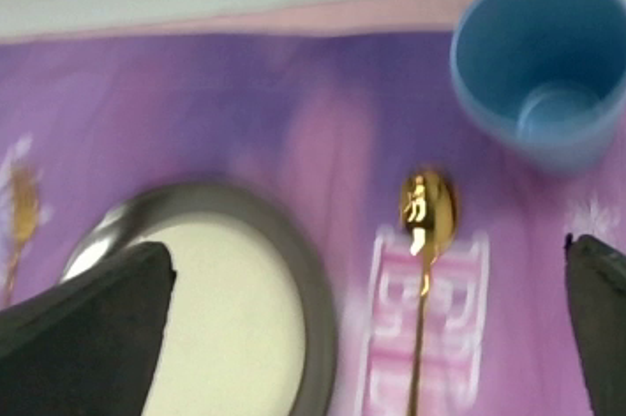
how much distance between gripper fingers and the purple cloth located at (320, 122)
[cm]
34.1

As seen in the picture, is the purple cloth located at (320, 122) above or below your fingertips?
above

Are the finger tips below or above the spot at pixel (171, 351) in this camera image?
above

